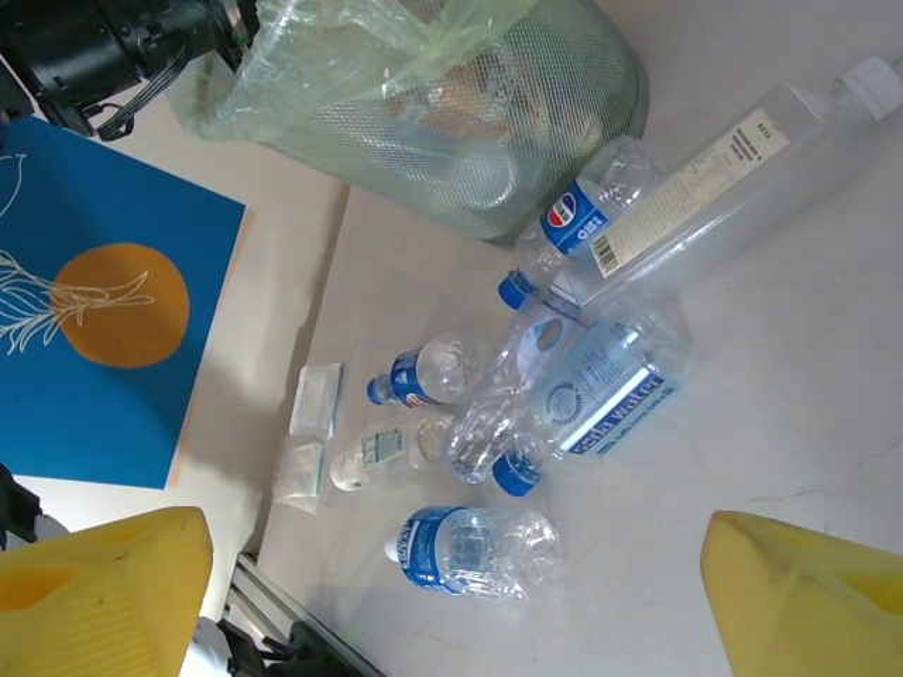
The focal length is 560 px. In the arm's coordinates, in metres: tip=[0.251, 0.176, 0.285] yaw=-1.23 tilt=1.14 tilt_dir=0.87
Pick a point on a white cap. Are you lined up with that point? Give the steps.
White cap: pixel (872, 81)
Spot straight below the gripper: (885, 579)
Offset right in the image ≈ 0.069 m, ignoring height (the point only appears left of the landing spot because of the viewpoint)
Offset up in the image ≈ 0.237 m
Image right, in the arm's axes = (cos(yaw), sin(yaw)) = (cos(-1.23), sin(-1.23)) = (0.334, -0.942)
Image up, in the arm's axes = (-sin(yaw), cos(yaw)) = (0.942, 0.334)
Move = offset right × image right + offset up × image up = 0.069 × (0.334, -0.942) + 0.237 × (0.942, 0.334) = (0.246, 0.014) m
Goal = tip + move = (0.251, 0.176) + (0.246, 0.014) = (0.497, 0.190) m
Distance to move = √(0.246² + 0.014²) = 0.246 m
Lined up (within 0.02 m)? 0.246 ≥ 0.02, so no
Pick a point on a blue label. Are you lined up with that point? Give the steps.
Blue label: pixel (572, 219)
Spot straight below the gripper: (885, 579)
Offset right in the image ≈ -0.112 m
Offset up in the image ≈ 0.241 m
Image right, in the arm's axes = (cos(yaw), sin(yaw)) = (cos(-1.23), sin(-1.23)) = (0.334, -0.942)
Image up, in the arm's axes = (-sin(yaw), cos(yaw)) = (0.942, 0.334)
Move = offset right × image right + offset up × image up = -0.112 × (0.334, -0.942) + 0.241 × (0.942, 0.334) = (0.190, 0.186) m
Goal = tip + move = (0.251, 0.176) + (0.190, 0.186) = (0.441, 0.362) m
Distance to move = √(0.190² + 0.186²) = 0.266 m
Lined up (within 0.02 m)? 0.266 ≥ 0.02, so no
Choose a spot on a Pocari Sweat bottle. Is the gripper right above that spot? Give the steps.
Pocari Sweat bottle: pixel (487, 553)
Spot straight below the gripper: (885, 579)
Offset right in the image ≈ -0.234 m
Offset up in the image ≈ 0.022 m
Image right, in the arm's axes = (cos(yaw), sin(yaw)) = (cos(-1.23), sin(-1.23)) = (0.334, -0.942)
Image up, in the arm's axes = (-sin(yaw), cos(yaw)) = (0.942, 0.334)
Move = offset right × image right + offset up × image up = -0.234 × (0.334, -0.942) + 0.022 × (0.942, 0.334) = (-0.057, 0.228) m
Goal = tip + move = (0.251, 0.176) + (-0.057, 0.228) = (0.194, 0.404) m
Distance to move = √((-0.057)² + 0.228²) = 0.235 m
Lined up (within 0.02 m)? 0.235 ≥ 0.02, so no
